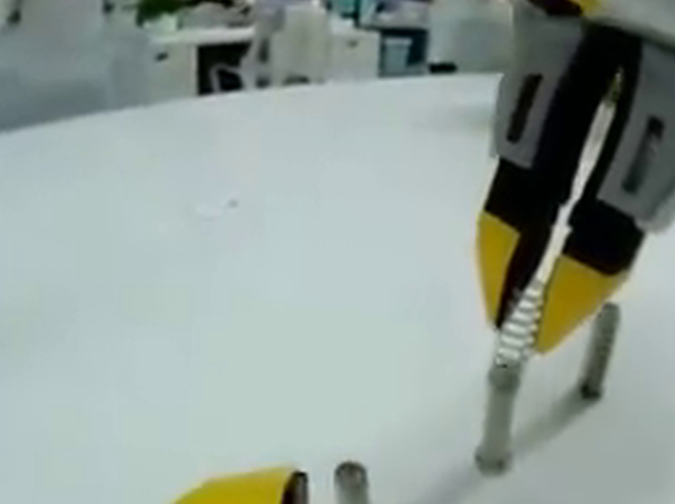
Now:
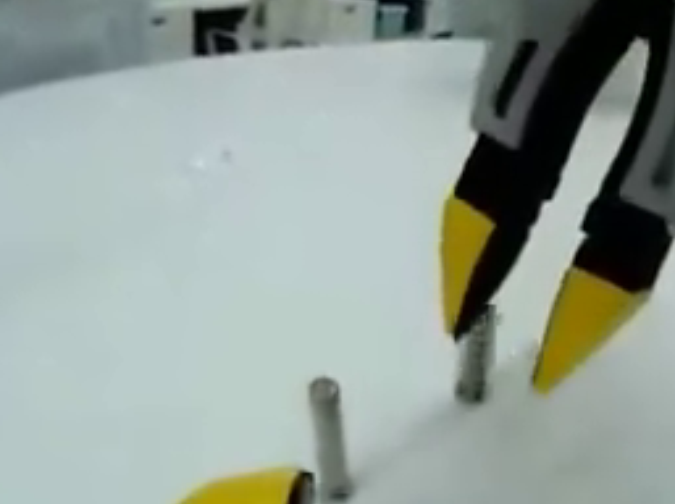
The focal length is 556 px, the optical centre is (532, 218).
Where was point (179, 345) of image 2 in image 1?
[194, 407]
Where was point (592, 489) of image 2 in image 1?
out of view
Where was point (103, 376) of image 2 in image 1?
[117, 439]
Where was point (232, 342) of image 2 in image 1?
[248, 404]
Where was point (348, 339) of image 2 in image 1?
[366, 401]
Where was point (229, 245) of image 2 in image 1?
[241, 299]
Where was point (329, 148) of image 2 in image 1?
[339, 193]
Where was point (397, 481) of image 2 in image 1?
out of view
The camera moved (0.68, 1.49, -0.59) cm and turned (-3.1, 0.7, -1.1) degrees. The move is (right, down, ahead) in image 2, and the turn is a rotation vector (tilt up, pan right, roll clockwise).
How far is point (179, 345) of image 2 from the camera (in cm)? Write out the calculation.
In image 1: (194, 407)
Lens distortion: too large to triangulate
Depth by eye ≈ 25.0 cm
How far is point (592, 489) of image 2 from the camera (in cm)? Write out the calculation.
In image 1: out of view, so can't triangulate
Depth by eye ≈ 21.9 cm
